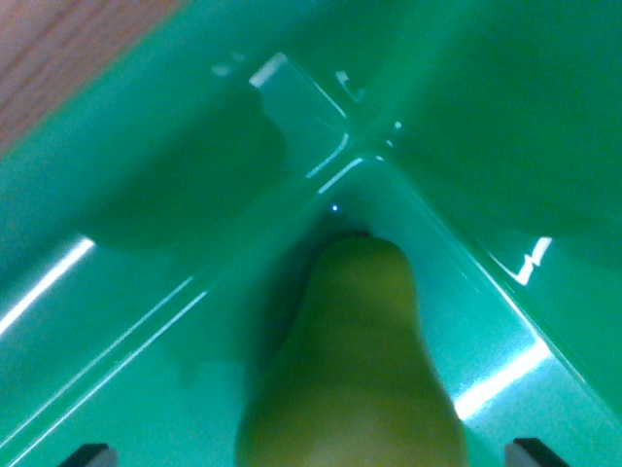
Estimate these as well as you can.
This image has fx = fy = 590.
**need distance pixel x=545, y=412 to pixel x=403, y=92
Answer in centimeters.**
Roughly 12.1 centimeters.

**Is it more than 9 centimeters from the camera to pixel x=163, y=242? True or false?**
True.

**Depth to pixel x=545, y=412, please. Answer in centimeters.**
Roughly 21.0 centimeters.

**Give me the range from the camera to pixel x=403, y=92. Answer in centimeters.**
Roughly 19.6 centimeters.

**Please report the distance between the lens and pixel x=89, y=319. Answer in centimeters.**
Roughly 19.1 centimeters.

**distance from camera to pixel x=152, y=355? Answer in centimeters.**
Roughly 19.6 centimeters.

